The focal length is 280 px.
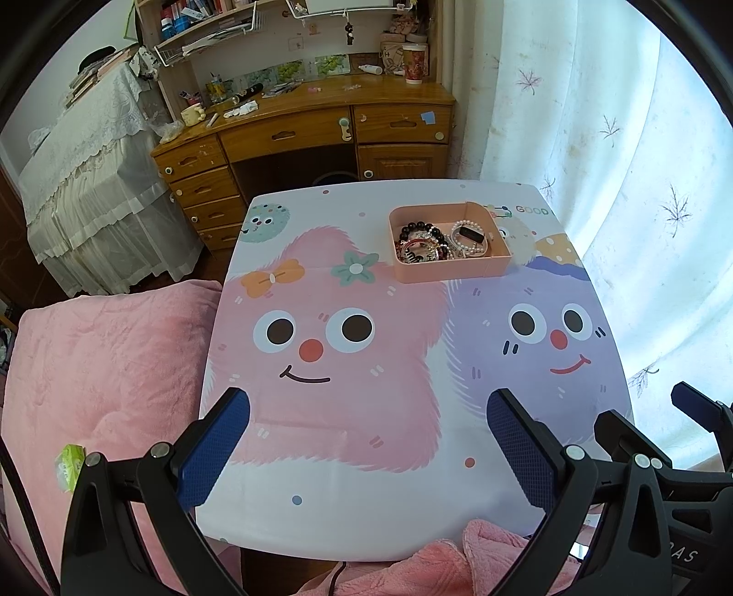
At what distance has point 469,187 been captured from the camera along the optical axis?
0.538 metres

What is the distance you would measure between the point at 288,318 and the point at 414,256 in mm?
212

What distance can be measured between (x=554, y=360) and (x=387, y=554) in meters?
0.342

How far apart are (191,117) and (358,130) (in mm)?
707

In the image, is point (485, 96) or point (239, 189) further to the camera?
point (239, 189)

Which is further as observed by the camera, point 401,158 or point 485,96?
point 401,158

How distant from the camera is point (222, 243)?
1.267 metres

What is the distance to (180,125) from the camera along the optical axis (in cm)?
77.1

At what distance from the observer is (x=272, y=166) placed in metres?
1.191

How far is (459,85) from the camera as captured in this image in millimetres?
657

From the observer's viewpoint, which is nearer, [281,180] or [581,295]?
[581,295]

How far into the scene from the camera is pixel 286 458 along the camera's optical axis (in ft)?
1.010

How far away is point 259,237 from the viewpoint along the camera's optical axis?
0.503m

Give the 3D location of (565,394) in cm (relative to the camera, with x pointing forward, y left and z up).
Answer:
(31.2, -28.2, -11.8)

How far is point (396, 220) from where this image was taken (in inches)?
17.90

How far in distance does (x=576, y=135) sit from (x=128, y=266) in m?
1.929

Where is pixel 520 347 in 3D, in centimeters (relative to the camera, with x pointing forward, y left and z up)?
(35.5, -22.0, -5.2)
